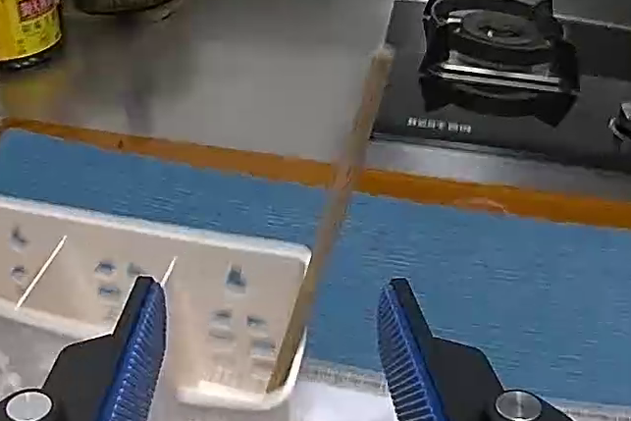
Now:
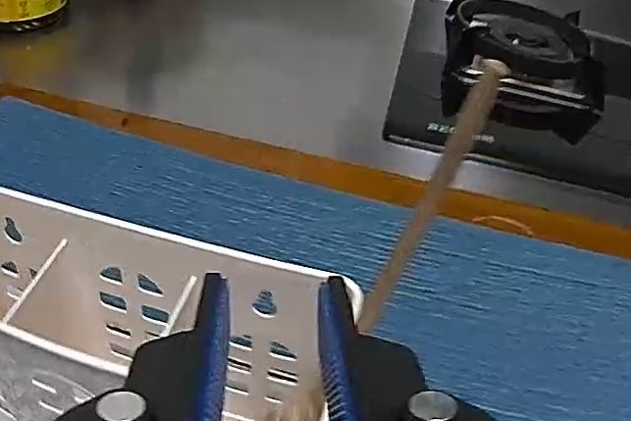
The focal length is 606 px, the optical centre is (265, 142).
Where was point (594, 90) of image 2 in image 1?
[568, 72]
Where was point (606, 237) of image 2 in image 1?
[583, 210]
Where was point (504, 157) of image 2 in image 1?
[488, 144]
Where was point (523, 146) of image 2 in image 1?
[506, 133]
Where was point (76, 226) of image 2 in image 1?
[70, 230]
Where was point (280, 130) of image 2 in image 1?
[266, 138]
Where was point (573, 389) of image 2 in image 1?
[550, 351]
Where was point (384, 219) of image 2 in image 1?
[362, 209]
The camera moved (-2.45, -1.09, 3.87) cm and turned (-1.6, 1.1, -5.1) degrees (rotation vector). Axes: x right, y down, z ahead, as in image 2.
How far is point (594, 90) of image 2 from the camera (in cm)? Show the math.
Same point in image 1: (568, 72)
Lens distortion: too large to triangulate
Depth by eye ≈ 65.9 cm
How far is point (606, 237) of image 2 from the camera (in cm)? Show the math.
Same point in image 1: (583, 210)
Lens distortion: too large to triangulate
Depth by eye ≈ 46.3 cm
